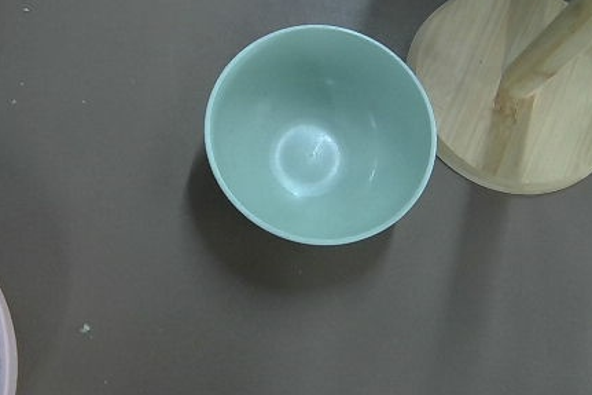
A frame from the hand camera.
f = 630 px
The real-world width of the green bowl near (320, 123) is close to 13.4 centimetres.
The camera is separated from the green bowl near (320, 123) by 41.7 centimetres.
The picture puts the wooden stand near (515, 65) at a depth of 40.7 centimetres.
